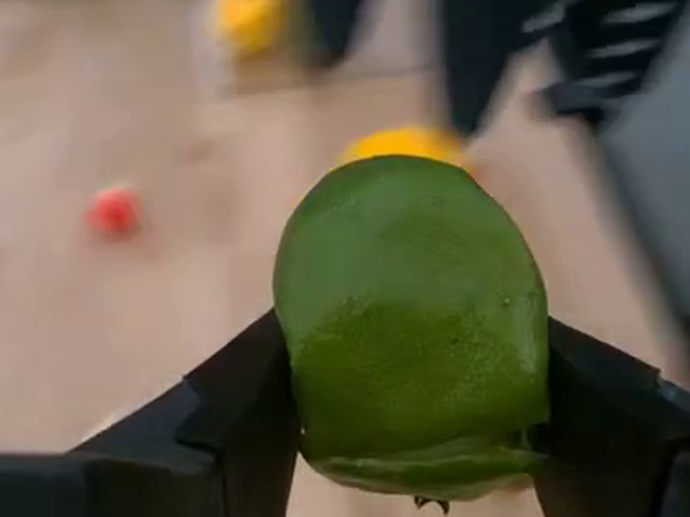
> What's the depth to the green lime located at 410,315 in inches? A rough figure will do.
approximately 3 inches
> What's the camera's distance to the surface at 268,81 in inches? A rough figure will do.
approximately 17 inches
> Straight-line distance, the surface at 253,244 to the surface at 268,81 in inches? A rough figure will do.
approximately 6 inches
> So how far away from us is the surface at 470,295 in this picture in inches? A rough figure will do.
approximately 3 inches
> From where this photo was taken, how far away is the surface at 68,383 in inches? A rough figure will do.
approximately 12 inches
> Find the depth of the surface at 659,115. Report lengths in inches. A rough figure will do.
approximately 60 inches
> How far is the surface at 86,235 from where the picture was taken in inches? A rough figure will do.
approximately 14 inches
